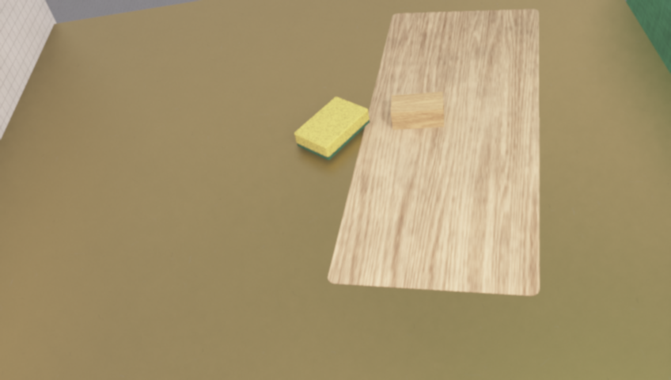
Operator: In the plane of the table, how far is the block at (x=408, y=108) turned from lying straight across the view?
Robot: 5°.
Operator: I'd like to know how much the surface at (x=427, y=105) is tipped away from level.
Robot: 0°.
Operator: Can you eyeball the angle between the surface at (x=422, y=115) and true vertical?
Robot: 0°.
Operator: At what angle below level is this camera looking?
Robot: 44°.
